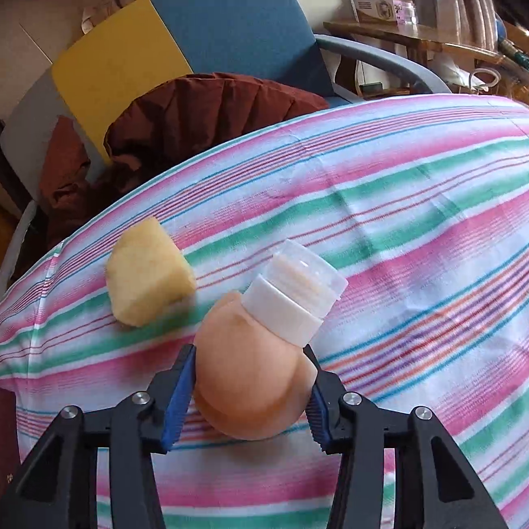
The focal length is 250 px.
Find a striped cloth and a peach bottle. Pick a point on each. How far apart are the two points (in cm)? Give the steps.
Striped cloth: at (438, 202), depth: about 13.0 cm
Peach bottle: at (254, 373), depth: about 9.1 cm
Difference across the image: about 16.0 cm
Depth difference = 13.0 - 9.1 = 3.9 cm
Distance = sqrt(difference across the image^2 + depth difference^2) = sqrt(16.0^2 + 3.9^2) = 16.5 cm
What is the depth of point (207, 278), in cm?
16.7
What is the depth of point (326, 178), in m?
0.171
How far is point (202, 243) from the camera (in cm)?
18.3
